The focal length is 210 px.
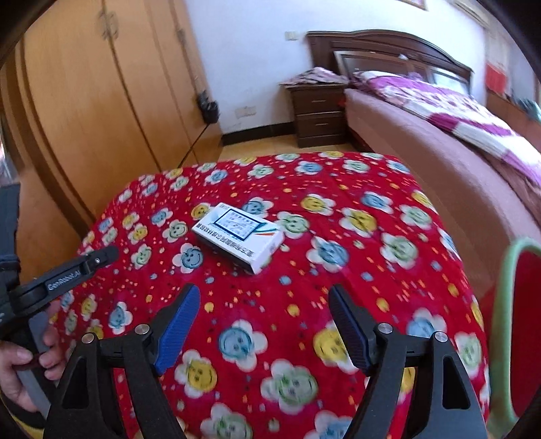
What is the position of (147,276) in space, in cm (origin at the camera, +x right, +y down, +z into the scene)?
(-13.5, 5.2, 20.7)

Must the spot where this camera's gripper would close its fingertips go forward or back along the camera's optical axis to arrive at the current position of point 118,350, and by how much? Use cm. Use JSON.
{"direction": "back", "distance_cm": 7.3}

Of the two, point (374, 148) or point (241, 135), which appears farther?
point (241, 135)

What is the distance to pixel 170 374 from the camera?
0.422ft

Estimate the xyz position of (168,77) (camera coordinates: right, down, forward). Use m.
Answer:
(-0.505, -0.800, 0.781)

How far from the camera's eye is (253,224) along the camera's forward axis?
0.206m

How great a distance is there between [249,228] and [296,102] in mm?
1461

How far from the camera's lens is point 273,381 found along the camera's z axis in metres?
0.118

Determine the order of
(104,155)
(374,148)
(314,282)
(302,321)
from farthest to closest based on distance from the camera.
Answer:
(374,148) → (104,155) → (314,282) → (302,321)

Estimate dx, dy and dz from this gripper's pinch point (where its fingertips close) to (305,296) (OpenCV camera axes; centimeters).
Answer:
(3.1, 1.7, 3.4)

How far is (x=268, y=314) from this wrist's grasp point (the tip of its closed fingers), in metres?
0.042

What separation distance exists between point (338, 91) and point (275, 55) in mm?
618

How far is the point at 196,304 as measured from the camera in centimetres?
10.5

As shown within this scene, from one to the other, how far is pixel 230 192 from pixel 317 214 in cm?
12.9

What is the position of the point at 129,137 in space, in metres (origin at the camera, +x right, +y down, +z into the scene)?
(-0.463, -0.318, 0.545)

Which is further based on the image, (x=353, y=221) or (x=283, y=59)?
(x=283, y=59)

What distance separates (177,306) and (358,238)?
0.172 meters

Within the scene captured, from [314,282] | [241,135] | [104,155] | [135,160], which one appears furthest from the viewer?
[241,135]

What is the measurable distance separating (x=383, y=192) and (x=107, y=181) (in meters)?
0.646

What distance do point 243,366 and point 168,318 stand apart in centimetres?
8.4

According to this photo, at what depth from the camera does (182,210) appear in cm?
27.9

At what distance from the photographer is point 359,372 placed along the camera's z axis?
10.9cm

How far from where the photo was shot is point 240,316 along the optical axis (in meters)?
0.160

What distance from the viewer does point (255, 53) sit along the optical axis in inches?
49.36

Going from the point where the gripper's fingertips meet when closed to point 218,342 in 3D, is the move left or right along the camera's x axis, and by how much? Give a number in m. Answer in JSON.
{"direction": "left", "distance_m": 0.038}

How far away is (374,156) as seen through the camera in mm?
298

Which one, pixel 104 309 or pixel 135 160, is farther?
pixel 135 160
